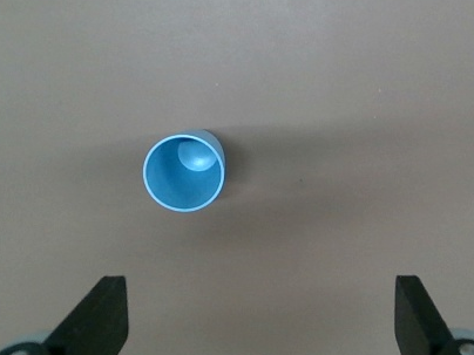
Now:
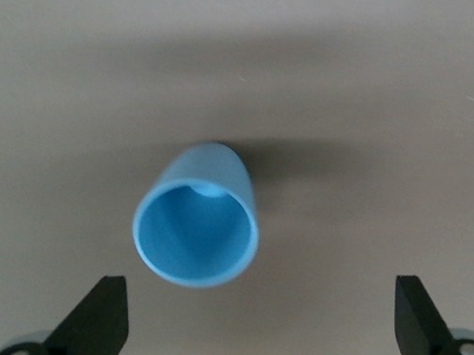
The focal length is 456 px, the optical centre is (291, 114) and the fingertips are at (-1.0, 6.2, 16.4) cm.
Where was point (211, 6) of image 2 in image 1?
[193, 35]
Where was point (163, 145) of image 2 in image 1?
[157, 135]
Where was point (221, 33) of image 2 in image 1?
[200, 53]
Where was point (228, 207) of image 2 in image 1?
[210, 175]
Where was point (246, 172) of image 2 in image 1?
[223, 152]
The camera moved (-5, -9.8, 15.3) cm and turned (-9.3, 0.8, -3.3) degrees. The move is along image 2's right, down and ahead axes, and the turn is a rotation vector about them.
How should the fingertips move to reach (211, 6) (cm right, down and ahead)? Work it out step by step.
In image 1: (193, 35)
Lens distortion: small
Without the rotation = (193, 35) rotated by (9.3, -0.8, 3.3) degrees = (189, -51)
Disparity in y = -51 - 6 = -57 px
Pixels from centre = -51 - 114 = -165 px
Depth = (focal length · move down - pixels from centre · move ahead) / disparity = (456 · (-9.8) - (-165) · 15.3) / (-57) = (-4468.8 - (-2524.5)) / (-57) = -1944.3 / (-57) = 34.1 cm
Right of the camera = (x - centre x) · depth / focal length = (211 - 291) · 34.1 / 456 = -6.0 cm
Down from the camera = (y - centre y) · depth / focal length = (6 - 114) · 34.1 / 456 = -8.1 cm
Offset = (right, down, depth) - fingertips = (-6.0, -8.1, 34.1) - (-1.0, 6.2, 16.4) = (-5.0, -14.3, 17.7) cm
If I closed now, would that point be between the fingertips? no
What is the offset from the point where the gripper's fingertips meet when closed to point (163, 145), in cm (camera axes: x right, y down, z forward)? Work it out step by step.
In image 1: (157, 135)
Lens distortion: small
Without the rotation = (157, 135) rotated by (9.3, -0.8, 3.3) degrees = (150, 53)
Disparity in y = 53 - 145 = -92 px
Pixels from centre = 53 - 114 = -61 px
Depth = (focal length · move down - pixels from centre · move ahead) / disparity = (456 · (-9.8) - (-61) · 15.3) / (-92) = (-4468.8 - (-933.3)) / (-92) = -3535.5 / (-92) = 38.4 cm
Right of the camera = (x - centre x) · depth / focal length = (163 - 291) · 38.4 / 456 = -10.8 cm
Down from the camera = (y - centre y) · depth / focal length = (145 - 114) · 38.4 / 456 = 2.6 cm
Offset = (right, down, depth) - fingertips = (-10.8, 2.6, 38.4) - (-1.0, 6.2, 16.4) = (-9.8, -3.6, 22.0) cm
If I closed now, would that point be between the fingertips? no
